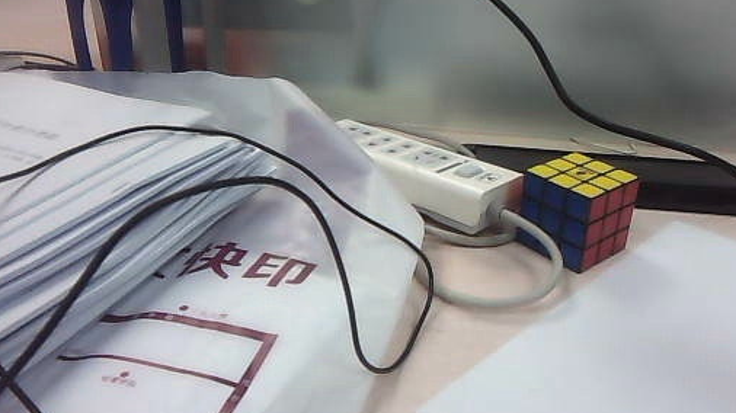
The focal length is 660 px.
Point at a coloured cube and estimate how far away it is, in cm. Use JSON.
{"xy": [581, 198], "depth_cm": 42.8}
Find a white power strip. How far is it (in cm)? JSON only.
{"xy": [461, 191], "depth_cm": 46.0}
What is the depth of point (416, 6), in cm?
62.7
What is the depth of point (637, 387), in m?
0.350
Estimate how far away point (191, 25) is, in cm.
59.7
